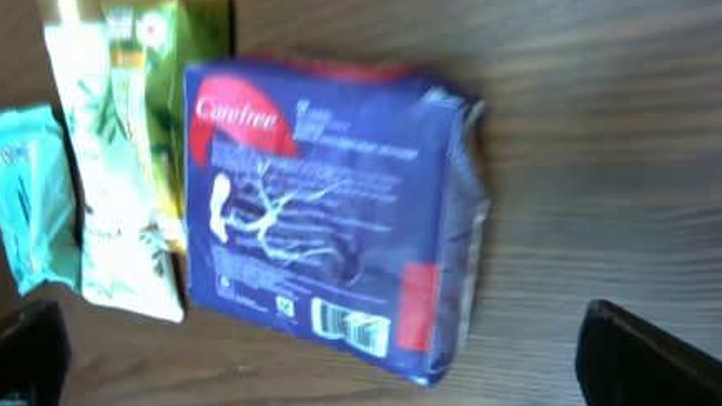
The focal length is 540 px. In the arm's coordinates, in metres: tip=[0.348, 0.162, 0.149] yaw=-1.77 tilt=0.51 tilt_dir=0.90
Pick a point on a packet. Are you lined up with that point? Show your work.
Packet: at (22, 147)
Going straight down, the gripper lands at: (462, 171)
Offset right in the image ≈ -0.293 m
Offset up in the image ≈ -0.030 m (as if seen from straight overhead; perspective puts the point's pixel above the landing spot)
Image right, in the arm's axes = (cos(yaw), sin(yaw)) = (cos(-1.77), sin(-1.77)) = (-0.198, -0.980)
Image up, in the arm's axes = (-sin(yaw), cos(yaw)) = (0.980, -0.198)
Move = offset right × image right + offset up × image up = -0.293 × (-0.198, -0.980) + (-0.030) × (0.980, -0.198) = (0.029, 0.293) m
Goal = tip + move = (0.348, 0.162) + (0.029, 0.293) = (0.377, 0.455) m
Length of the move = √(0.029² + 0.293²) = 0.294 m
Lined up (within 0.02 m)? 0.294 ≥ 0.02, so no
